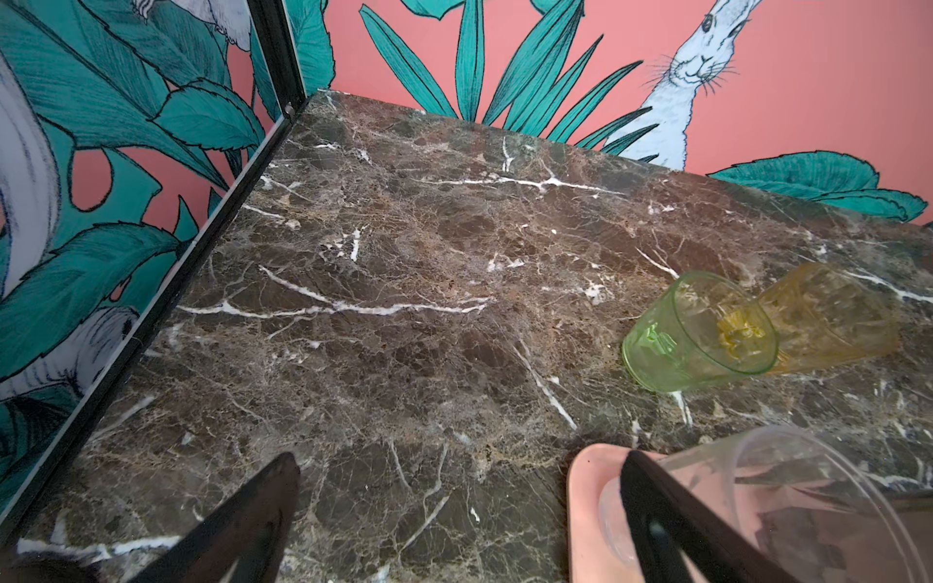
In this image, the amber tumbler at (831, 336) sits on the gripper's right.
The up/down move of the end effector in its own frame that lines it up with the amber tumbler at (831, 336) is 7 cm down.
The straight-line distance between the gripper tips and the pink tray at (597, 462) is 23 cm.
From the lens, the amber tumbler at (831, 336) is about 26 cm away.
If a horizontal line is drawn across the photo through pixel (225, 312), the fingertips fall below it.
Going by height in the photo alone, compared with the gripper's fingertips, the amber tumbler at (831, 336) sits higher.
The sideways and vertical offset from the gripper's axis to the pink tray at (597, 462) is 12 cm right and 16 cm down.
